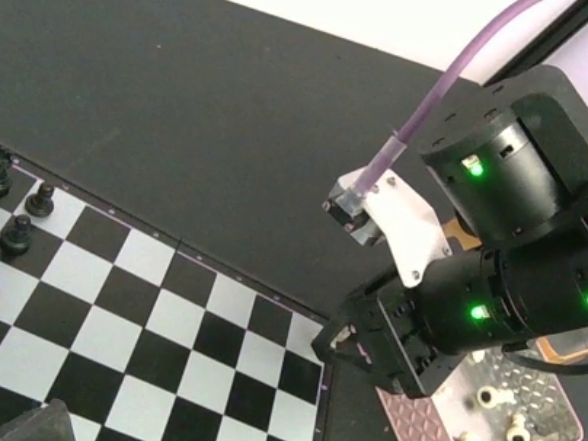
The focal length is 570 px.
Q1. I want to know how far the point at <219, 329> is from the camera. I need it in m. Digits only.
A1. 0.375

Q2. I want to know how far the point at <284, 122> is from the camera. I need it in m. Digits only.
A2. 0.566

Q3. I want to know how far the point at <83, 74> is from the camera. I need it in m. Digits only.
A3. 0.456

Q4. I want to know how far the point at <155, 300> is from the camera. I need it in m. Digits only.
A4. 0.363

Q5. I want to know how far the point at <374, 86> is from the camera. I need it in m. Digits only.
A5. 0.713

